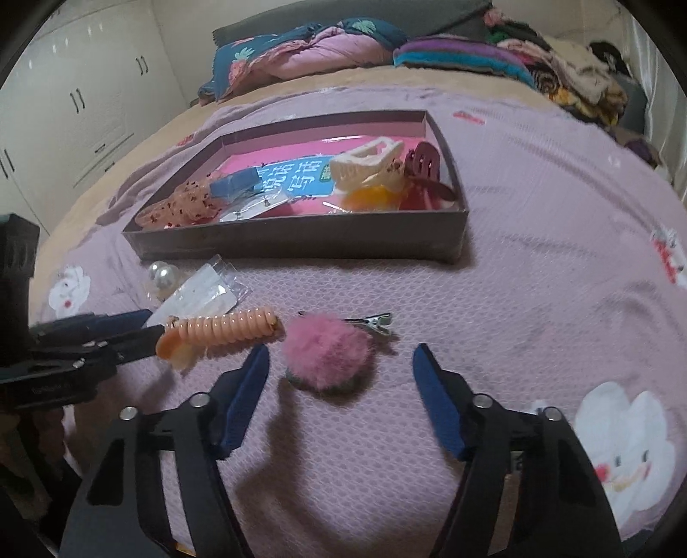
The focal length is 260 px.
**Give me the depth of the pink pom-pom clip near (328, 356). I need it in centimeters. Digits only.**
10.9

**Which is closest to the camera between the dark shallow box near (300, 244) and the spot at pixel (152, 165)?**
dark shallow box near (300, 244)

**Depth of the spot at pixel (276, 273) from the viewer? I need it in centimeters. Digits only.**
17.4

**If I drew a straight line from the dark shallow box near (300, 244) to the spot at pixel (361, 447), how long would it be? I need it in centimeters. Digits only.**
12.4

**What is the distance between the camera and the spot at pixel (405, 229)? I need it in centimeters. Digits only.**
14.6

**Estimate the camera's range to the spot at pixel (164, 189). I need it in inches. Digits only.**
9.8

